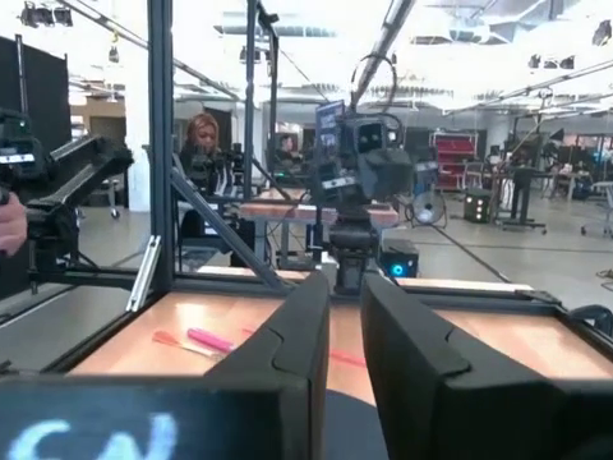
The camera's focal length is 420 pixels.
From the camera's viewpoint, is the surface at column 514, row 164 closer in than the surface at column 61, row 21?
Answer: Nope
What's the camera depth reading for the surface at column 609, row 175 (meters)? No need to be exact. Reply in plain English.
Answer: Approximately 4.9 meters.
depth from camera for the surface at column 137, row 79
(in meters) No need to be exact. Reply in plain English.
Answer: It's about 4.7 meters away.
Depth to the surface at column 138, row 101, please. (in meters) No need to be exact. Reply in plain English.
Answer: Estimated at 4.8 meters.
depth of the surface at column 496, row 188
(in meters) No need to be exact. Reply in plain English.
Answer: 5.1 meters from the camera.
